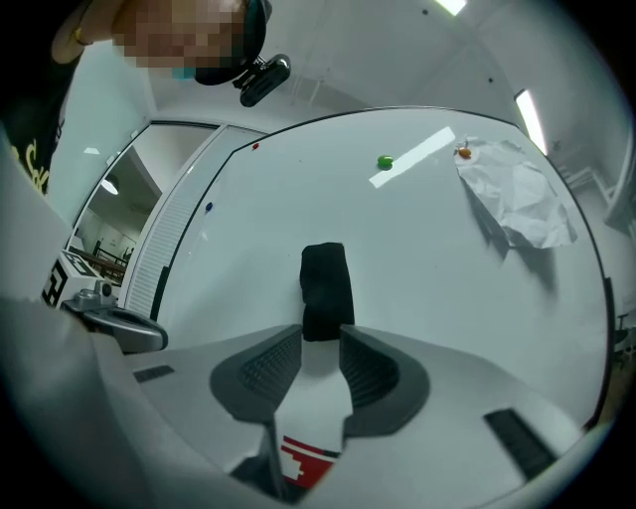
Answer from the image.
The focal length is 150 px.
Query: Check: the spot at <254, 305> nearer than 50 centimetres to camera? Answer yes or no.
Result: Yes.
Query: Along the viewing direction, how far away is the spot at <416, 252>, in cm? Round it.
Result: 18 centimetres.
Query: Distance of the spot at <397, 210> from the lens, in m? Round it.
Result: 0.21 metres.
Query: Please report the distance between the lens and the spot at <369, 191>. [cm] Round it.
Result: 24 centimetres.
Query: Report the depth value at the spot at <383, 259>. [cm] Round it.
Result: 19 centimetres.
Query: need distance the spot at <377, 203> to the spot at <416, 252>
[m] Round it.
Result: 0.10 metres.
